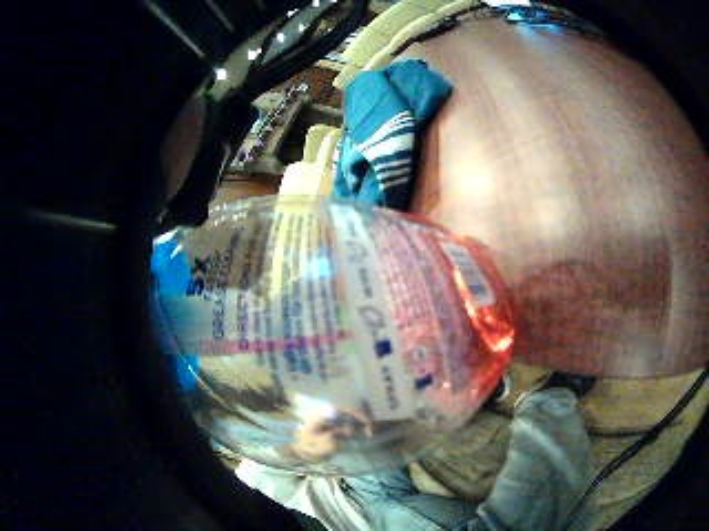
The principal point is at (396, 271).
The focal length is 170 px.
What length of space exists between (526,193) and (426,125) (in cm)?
13.0

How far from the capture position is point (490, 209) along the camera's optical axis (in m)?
0.091

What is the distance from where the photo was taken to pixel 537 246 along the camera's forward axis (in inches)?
2.72

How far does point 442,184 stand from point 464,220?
0.039 m

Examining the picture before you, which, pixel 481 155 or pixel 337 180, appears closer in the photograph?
pixel 481 155

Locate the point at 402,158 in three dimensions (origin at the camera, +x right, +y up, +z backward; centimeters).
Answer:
(0.4, 9.3, -12.0)

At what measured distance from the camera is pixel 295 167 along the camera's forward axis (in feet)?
4.963

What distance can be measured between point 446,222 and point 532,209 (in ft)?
0.208

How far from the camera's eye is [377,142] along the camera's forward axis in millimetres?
119

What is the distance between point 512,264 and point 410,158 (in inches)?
4.52

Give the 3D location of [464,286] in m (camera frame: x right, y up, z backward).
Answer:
(0.025, -0.006, -0.061)

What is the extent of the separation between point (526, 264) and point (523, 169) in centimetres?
5.5

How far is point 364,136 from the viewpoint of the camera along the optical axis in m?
0.135

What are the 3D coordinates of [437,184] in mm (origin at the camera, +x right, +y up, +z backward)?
(34, 72, -127)

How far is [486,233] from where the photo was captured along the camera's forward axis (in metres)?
0.095

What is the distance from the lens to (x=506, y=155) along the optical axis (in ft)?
0.251

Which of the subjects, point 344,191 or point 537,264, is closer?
point 537,264

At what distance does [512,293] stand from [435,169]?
11.5 cm

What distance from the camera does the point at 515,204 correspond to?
0.077 metres

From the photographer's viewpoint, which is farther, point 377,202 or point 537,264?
point 377,202

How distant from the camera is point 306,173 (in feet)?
5.048

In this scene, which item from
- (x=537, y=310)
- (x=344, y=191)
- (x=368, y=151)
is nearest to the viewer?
(x=537, y=310)

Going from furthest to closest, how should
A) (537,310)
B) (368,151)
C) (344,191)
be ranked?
(344,191)
(368,151)
(537,310)
